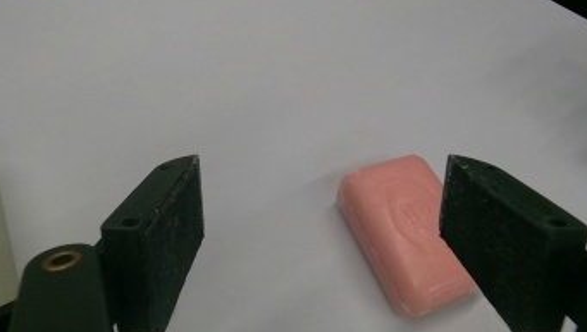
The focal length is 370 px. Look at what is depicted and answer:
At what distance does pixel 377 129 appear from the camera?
259 mm

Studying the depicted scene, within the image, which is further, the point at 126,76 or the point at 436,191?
the point at 126,76

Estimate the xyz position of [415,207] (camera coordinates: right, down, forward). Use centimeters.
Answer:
(6.1, 2.1, 19.0)

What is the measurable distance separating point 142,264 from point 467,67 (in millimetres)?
320

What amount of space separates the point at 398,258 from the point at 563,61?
0.960ft

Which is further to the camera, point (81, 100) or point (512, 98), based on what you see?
point (512, 98)

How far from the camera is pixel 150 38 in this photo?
0.288 metres

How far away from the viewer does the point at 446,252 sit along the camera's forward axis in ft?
0.584

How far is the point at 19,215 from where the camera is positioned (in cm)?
19.0

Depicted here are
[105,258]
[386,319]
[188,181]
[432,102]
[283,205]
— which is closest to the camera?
[105,258]

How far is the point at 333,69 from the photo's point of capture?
29.2 cm

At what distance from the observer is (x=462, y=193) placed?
94 millimetres

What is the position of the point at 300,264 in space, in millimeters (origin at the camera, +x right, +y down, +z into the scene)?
(3, 51, 195)

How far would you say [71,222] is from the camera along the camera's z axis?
0.191 metres

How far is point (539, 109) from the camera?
296mm

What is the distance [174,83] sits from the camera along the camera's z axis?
0.859 ft

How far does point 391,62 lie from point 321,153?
12.0 centimetres

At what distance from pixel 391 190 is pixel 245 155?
0.298 feet

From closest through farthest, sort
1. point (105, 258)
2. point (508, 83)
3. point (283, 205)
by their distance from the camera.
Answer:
point (105, 258) < point (283, 205) < point (508, 83)

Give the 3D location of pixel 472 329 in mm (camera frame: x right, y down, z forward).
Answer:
(88, 80, 186)

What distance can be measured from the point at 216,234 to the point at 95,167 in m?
0.083

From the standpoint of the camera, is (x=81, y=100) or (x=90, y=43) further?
(x=90, y=43)

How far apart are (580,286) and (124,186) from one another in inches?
7.98
